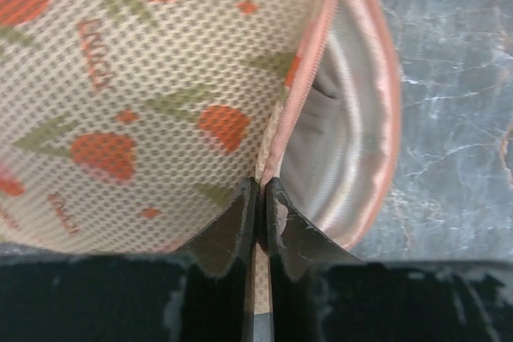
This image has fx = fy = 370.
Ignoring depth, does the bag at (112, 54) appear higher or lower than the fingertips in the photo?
Higher

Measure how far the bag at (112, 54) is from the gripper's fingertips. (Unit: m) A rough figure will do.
Around 0.07 m

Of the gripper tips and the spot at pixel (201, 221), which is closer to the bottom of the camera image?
The spot at pixel (201, 221)

